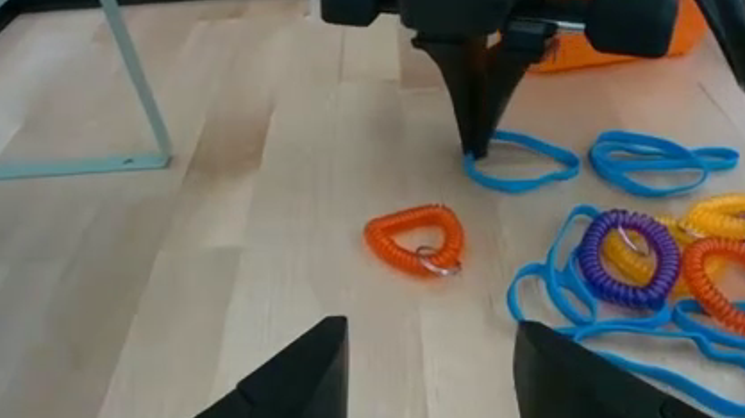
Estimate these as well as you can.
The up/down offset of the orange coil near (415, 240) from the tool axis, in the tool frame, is 2 inches down.
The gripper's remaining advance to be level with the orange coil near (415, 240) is 8 inches.
